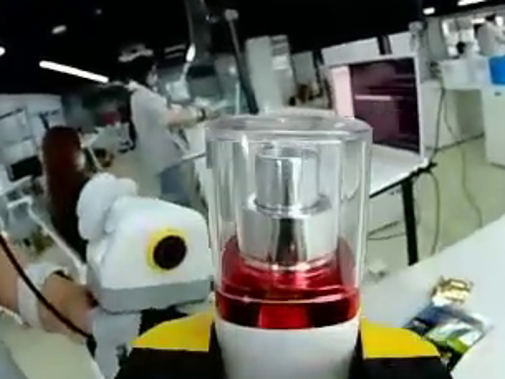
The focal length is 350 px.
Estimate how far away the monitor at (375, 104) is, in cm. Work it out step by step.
Actual size ~ 20.9 cm
Opposite edges: (372, 59), (378, 144)
Size in pixels = sqrt((378 - 372)**2 + (144 - 59)**2) = 85 px
Depth = focal length * actual size / size in pixels = 350 * 20.9 / 85 = 86.1 cm
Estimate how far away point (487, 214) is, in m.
2.082
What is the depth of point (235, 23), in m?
1.494
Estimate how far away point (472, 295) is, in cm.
46.8
